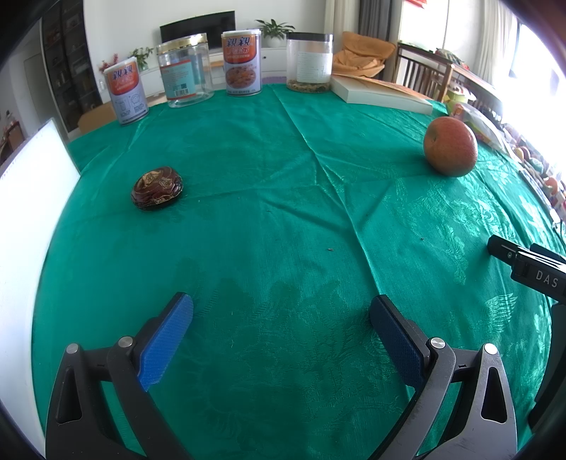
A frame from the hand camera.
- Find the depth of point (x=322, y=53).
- 26.8 centimeters
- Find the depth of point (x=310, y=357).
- 9.6 centimeters
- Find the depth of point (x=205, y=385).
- 8.6 centimeters
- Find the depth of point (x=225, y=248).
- 13.4 centimeters
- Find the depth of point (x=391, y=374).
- 8.7 centimeters
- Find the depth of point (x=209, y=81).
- 30.1 centimeters
